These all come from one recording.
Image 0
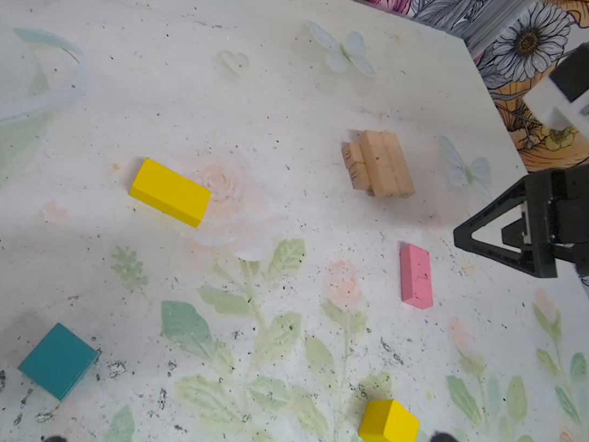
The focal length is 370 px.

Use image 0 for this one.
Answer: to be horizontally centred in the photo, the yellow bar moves right.
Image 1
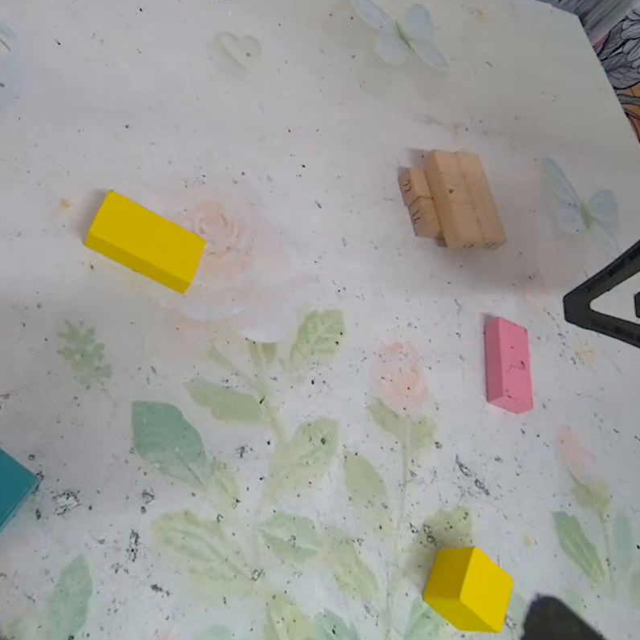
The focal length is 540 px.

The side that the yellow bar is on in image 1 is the left.
